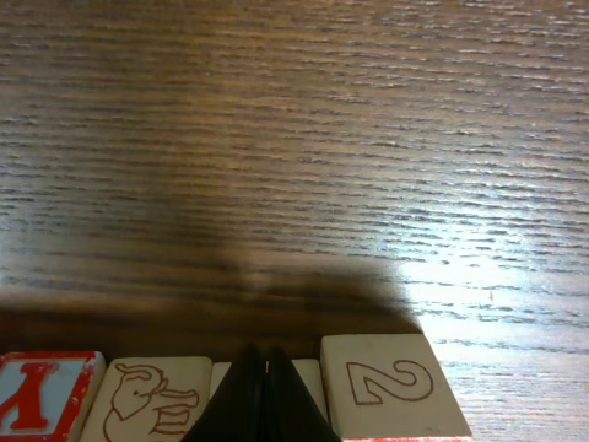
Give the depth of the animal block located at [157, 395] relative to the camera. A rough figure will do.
4 in

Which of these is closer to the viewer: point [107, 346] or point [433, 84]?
point [433, 84]

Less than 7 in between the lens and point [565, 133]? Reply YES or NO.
YES

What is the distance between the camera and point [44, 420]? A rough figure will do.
4 in

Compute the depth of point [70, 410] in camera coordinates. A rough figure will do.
4 in

